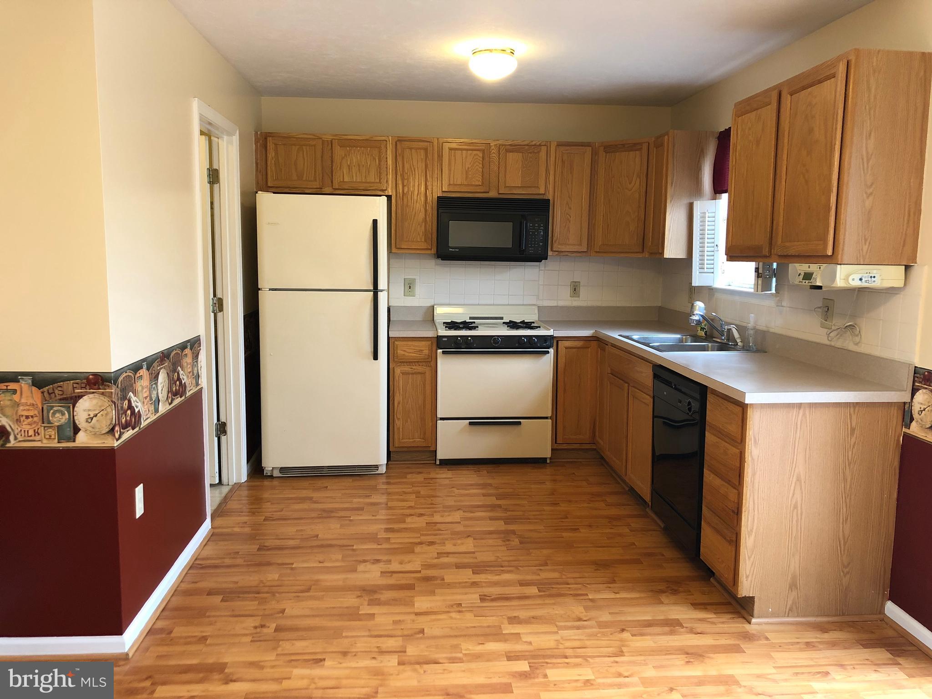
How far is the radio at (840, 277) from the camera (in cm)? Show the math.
Endpoints: (788, 275), (905, 277)
True size ≈ 46.0 cm
Size in pixels = sqrt((905 - 788)^2 + (277 - 275)^2) = 117 px
Focal length ≈ 750 px
Distance = focal length * true size / size in pixels = 750 * 46.0 / 117 = 294.9 cm
